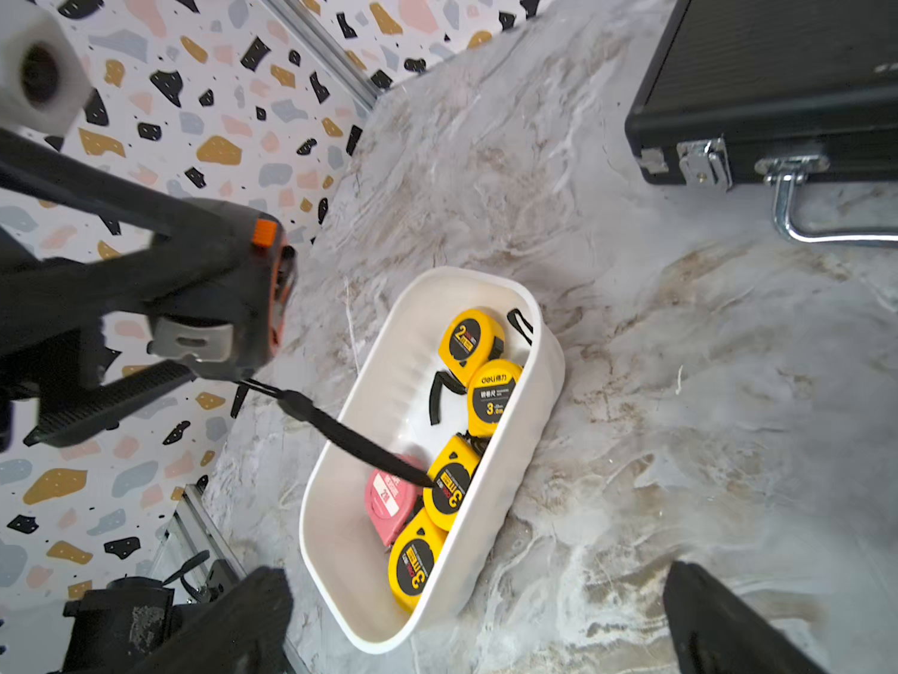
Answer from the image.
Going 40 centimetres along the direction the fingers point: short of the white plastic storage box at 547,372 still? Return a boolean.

False

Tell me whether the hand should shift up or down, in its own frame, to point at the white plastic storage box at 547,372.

The gripper should go down.

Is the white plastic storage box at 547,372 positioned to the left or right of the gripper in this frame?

My answer: right.

